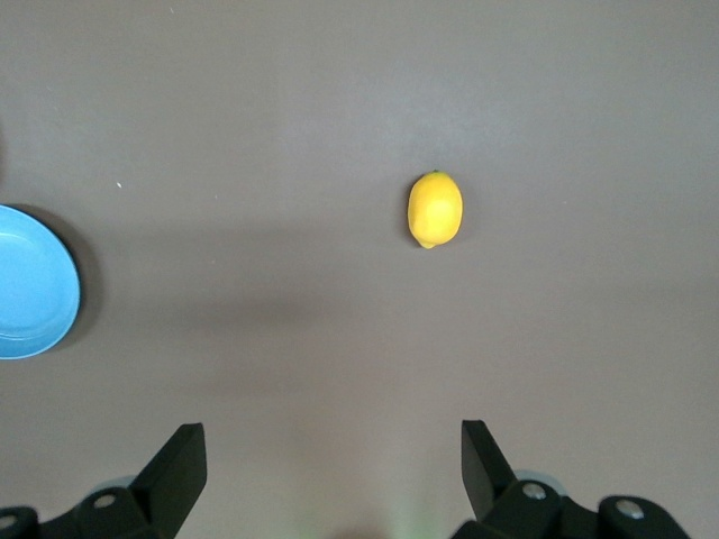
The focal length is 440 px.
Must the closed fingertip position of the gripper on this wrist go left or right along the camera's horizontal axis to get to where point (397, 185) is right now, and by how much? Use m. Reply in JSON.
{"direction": "right", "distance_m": 0.054}

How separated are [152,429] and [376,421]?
1.043 feet

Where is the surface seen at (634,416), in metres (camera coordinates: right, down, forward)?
(0.398, 0.212, 0.630)

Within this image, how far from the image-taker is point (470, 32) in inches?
19.82

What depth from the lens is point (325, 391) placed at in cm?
60.5

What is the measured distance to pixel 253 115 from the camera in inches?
20.35

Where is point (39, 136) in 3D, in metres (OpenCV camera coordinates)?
(-0.385, -0.161, 0.514)

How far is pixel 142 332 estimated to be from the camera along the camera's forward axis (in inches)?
22.67

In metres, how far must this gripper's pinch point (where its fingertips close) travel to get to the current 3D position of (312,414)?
0.475

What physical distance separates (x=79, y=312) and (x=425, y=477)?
535 mm

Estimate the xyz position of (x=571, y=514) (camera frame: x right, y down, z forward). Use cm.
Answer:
(4.9, 5.8, 10.2)

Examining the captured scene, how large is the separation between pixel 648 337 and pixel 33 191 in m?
0.830

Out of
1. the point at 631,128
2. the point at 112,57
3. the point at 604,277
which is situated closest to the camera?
the point at 112,57

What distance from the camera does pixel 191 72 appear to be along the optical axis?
0.504 metres

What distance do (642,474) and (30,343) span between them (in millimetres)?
886

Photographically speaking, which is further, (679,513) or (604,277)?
(679,513)

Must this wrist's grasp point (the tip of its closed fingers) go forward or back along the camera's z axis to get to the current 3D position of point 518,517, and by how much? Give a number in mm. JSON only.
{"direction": "back", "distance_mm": 69}

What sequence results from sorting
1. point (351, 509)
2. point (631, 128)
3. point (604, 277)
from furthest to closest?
1. point (351, 509)
2. point (604, 277)
3. point (631, 128)

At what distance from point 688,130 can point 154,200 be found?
67.0 cm

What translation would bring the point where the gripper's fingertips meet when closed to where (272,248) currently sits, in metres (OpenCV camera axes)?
(-0.104, -0.089, 0.392)

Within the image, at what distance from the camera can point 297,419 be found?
2.011 ft

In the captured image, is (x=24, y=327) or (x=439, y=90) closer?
(x=439, y=90)

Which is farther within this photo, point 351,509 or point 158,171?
point 351,509

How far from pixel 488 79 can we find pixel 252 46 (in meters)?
0.280

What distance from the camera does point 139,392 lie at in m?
0.596

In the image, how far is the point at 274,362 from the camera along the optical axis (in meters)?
0.592

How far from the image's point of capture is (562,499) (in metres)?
0.103
